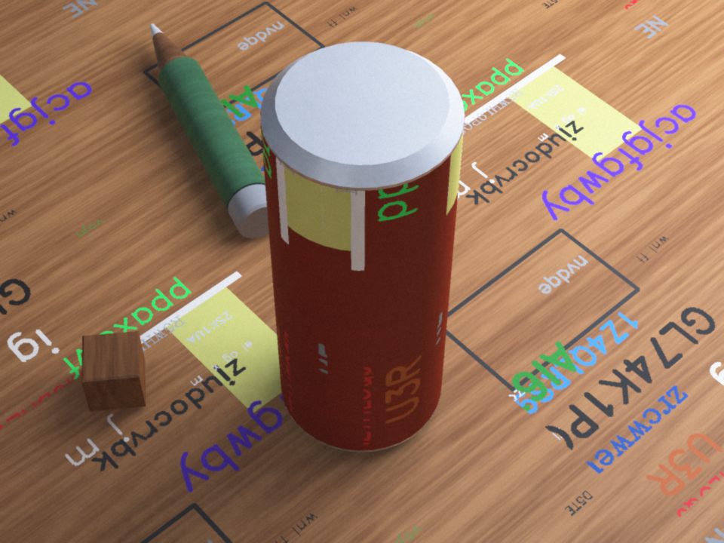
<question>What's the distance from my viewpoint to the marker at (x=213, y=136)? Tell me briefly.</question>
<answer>Its depth is about 507 mm.</answer>
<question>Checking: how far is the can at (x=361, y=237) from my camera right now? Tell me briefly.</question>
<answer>Maybe 356 mm.</answer>
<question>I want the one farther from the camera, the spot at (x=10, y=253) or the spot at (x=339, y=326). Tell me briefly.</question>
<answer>I'd go with the spot at (x=10, y=253).</answer>
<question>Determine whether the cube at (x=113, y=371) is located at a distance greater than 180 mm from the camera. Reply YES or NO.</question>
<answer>YES</answer>
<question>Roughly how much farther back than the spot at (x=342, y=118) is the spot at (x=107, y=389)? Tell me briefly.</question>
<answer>Just about 94 mm.</answer>
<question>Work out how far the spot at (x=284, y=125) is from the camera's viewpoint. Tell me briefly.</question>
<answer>I'd say 348 mm.</answer>
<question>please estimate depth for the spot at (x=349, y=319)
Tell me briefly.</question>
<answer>The camera is 384 mm from the spot at (x=349, y=319).</answer>
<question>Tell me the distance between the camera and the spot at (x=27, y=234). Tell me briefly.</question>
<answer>It's roughly 501 mm from the lens.</answer>
